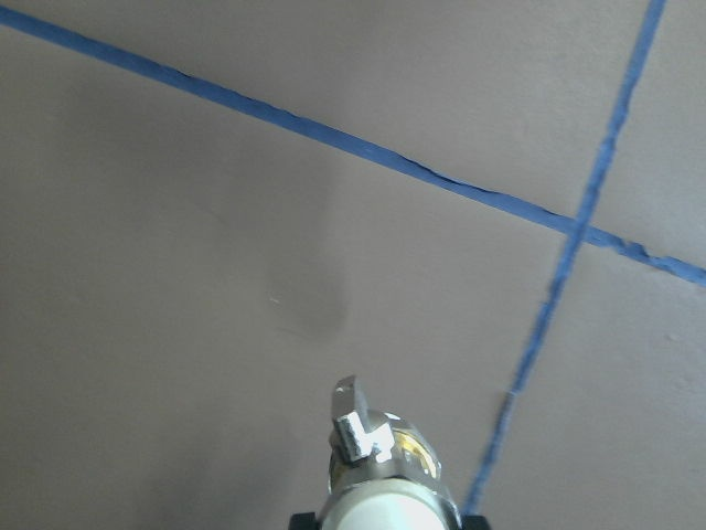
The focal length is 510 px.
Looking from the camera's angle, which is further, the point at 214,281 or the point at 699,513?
the point at 699,513

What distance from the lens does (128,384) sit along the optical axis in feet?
0.97

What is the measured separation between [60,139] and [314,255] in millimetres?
158

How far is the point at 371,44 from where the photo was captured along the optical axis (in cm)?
30.0

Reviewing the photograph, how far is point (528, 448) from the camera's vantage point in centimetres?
31.3

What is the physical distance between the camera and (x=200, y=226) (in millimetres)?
297

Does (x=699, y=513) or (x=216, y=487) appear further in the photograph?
(x=699, y=513)

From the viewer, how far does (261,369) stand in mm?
301

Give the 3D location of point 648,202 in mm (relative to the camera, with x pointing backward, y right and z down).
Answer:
(-313, 180, -40)

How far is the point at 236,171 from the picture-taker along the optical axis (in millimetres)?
297

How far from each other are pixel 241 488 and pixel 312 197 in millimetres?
177

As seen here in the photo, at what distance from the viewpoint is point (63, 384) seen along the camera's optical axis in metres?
0.29

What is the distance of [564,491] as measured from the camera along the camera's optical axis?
31.6 centimetres

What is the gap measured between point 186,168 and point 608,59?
0.850ft

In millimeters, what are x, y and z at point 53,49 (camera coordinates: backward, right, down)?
(-289, -170, -124)

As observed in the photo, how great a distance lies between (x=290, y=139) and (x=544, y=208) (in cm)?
15.7

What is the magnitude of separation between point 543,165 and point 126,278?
25.4cm

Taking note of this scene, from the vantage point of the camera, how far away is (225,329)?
299 mm

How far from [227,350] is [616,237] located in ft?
0.80

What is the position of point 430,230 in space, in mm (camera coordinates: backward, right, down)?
(-305, 46, -22)
